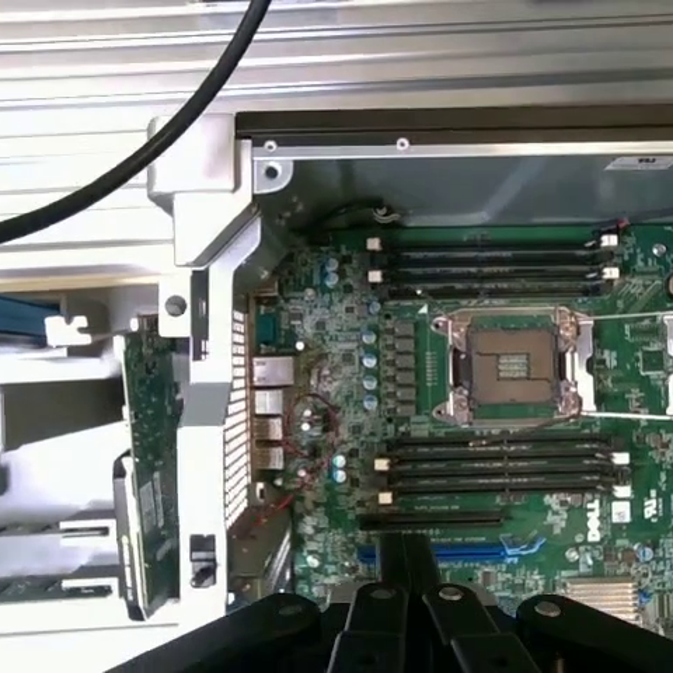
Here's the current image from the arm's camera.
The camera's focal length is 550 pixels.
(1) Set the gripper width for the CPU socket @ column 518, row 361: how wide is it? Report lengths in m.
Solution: approximately 0.087 metres
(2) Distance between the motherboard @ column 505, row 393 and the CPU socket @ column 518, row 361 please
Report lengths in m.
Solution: approximately 0.022 metres
